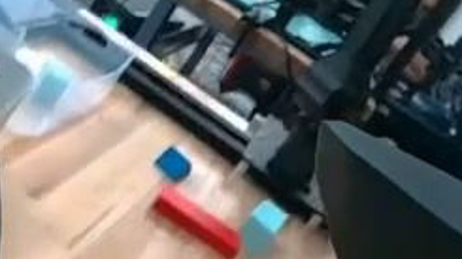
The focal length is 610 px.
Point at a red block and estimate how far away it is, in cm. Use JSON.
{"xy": [174, 207], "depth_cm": 57.2}
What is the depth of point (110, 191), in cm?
55.9
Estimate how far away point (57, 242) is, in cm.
45.5
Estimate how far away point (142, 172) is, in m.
0.622
